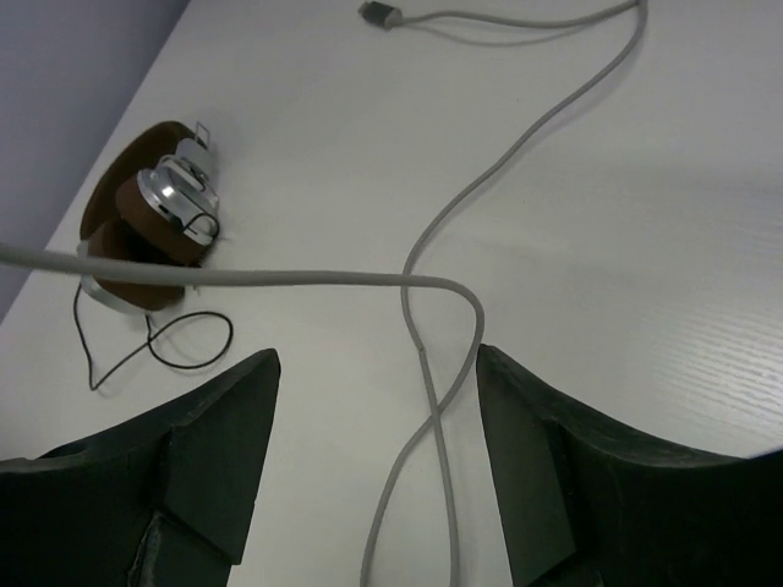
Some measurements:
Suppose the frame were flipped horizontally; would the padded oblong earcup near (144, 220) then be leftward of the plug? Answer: no
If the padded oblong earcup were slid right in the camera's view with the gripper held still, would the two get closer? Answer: yes
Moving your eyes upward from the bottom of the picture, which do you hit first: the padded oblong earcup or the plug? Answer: the padded oblong earcup
